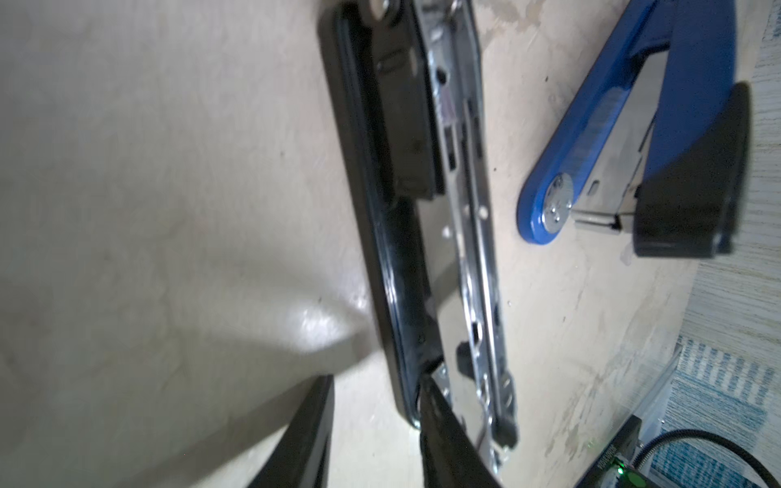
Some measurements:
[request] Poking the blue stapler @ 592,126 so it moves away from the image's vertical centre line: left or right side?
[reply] left
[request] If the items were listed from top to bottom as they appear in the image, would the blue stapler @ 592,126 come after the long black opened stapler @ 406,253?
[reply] no
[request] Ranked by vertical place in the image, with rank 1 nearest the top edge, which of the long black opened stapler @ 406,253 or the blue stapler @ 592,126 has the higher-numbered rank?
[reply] the long black opened stapler
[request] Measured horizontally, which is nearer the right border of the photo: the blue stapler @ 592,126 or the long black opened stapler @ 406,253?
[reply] the blue stapler
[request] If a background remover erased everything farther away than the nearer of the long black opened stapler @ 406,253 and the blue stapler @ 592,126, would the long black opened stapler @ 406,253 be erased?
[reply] no
